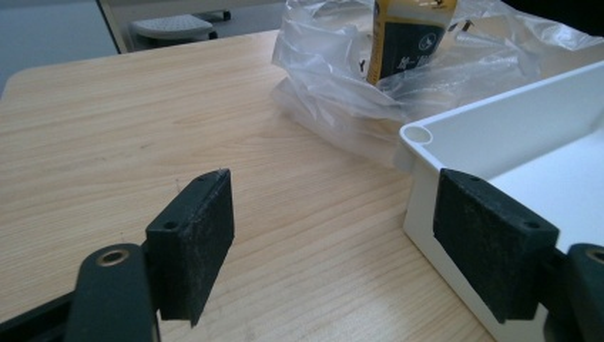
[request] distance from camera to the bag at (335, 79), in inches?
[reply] roughly 8.3 in
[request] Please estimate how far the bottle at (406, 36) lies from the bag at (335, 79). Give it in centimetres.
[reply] roughly 6.5 cm
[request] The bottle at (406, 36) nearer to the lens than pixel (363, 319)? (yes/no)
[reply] no
